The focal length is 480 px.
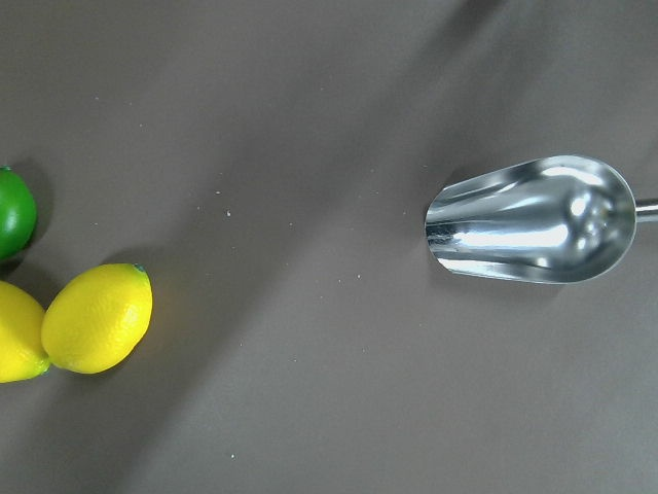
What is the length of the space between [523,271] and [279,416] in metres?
0.23

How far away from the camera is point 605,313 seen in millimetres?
395

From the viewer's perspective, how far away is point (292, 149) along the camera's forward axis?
0.39 m

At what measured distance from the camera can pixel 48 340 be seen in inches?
13.25

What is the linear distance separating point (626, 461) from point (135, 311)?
416 millimetres

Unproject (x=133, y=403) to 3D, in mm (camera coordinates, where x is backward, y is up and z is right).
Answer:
(-388, -129, -161)

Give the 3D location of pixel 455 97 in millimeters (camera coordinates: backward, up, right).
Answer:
(-389, 121, 103)

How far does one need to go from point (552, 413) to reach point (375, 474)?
0.16 m

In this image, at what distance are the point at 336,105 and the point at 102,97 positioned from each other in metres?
0.19

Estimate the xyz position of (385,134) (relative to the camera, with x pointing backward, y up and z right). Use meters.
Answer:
(-0.388, 0.091, 0.045)

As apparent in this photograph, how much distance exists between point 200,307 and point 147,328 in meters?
0.05

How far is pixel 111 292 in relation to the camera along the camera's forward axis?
0.34m

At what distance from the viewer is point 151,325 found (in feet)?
1.27

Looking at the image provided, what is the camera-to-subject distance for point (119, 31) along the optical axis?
15.06 inches

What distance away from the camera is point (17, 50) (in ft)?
1.25

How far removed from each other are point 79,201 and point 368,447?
0.31 m

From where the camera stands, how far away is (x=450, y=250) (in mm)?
384

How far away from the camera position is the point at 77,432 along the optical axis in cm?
38.8
